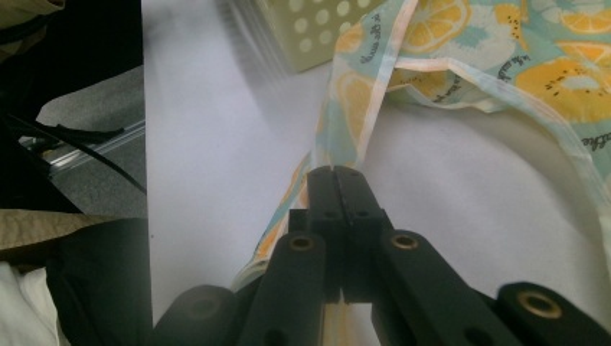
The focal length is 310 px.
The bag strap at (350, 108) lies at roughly 0.156 m from the camera.
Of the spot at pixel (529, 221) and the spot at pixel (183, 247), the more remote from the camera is the spot at pixel (183, 247).
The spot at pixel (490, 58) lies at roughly 0.161 m from the camera.
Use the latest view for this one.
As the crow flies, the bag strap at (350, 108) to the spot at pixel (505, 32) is 0.095 m.
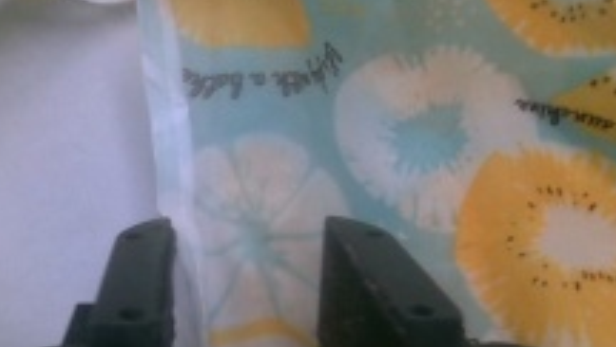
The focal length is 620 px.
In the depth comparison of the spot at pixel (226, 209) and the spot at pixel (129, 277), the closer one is the spot at pixel (129, 277).
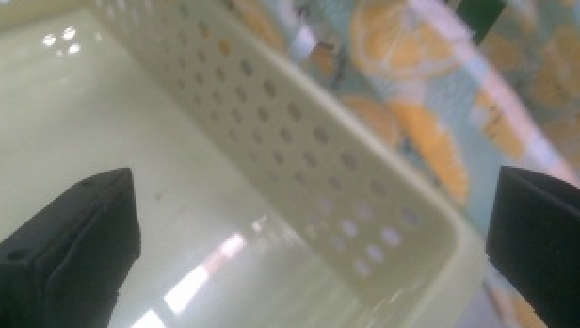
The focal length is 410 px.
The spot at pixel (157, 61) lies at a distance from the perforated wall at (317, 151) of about 0.121 m.
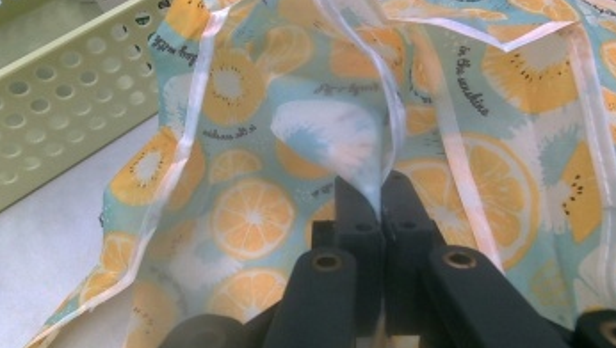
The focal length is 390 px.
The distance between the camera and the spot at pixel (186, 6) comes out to 0.177 m.
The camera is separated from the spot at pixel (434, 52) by 0.163 m.
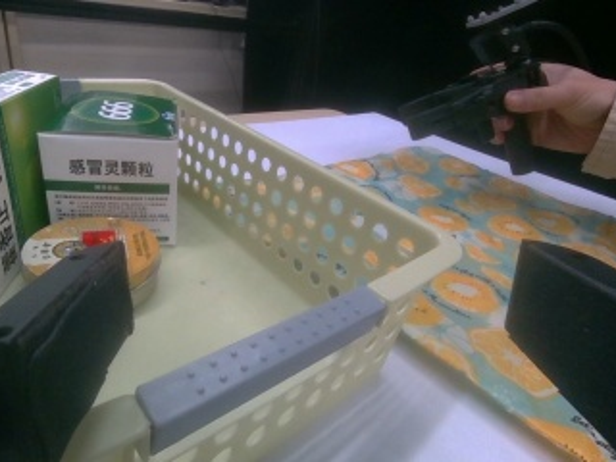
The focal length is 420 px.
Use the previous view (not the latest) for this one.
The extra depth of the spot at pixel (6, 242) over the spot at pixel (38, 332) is 0.038 m.
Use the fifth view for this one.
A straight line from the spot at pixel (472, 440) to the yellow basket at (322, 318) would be 0.127 m long.
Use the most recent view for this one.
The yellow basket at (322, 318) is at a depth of 0.120 m.
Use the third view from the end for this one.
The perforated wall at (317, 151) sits 0.168 m from the camera.
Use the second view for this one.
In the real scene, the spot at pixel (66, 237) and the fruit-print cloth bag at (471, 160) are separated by 0.081 m, point to point.
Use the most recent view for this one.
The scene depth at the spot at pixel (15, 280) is 0.215 m.
